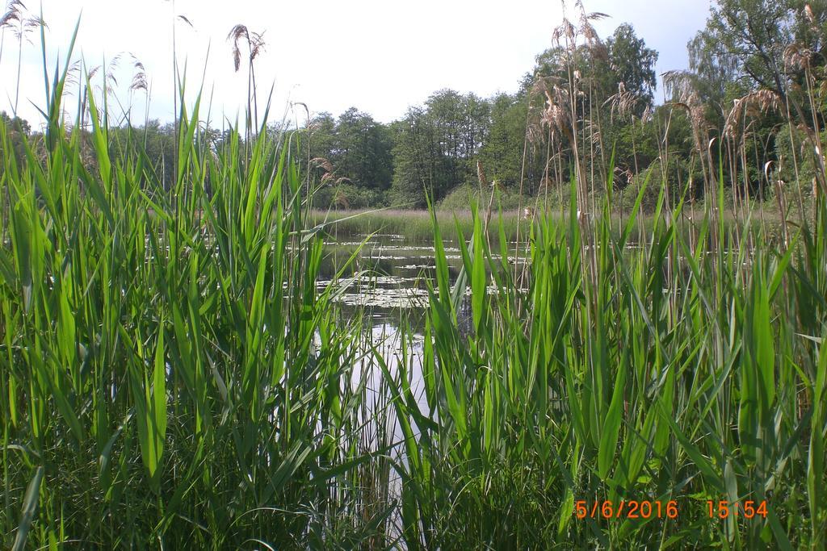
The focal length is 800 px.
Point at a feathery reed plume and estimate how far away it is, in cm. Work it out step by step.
Location: (750, 109)
Edges: (724, 127), (777, 93)
Apparent span = sqrt((777 - 724)**2 + (127 - 93)**2) = 63 px
True span ~ 23.0 cm
Depth = focal length * true span / apparent span = 800 * 23.0 / 63 = 292.1 cm
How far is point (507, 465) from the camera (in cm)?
237.6
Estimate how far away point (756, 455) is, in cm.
217.1
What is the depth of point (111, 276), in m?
2.295
